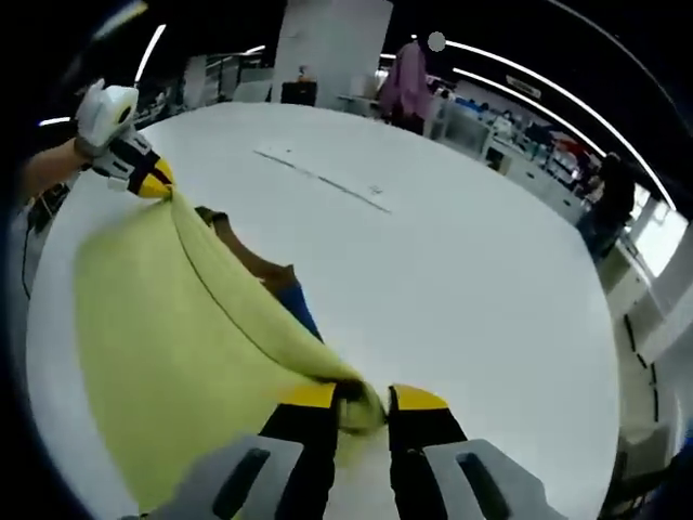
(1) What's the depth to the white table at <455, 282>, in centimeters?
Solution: It's roughly 20.2 centimeters from the lens.
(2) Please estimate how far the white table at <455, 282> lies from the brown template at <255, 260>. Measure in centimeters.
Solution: It's about 17.7 centimeters.
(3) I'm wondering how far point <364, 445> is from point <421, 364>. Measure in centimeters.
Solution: Around 6.6 centimeters.
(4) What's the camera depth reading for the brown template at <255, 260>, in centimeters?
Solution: 17.2 centimeters from the camera.
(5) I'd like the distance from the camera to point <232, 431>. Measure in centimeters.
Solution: About 8.8 centimeters from the camera.
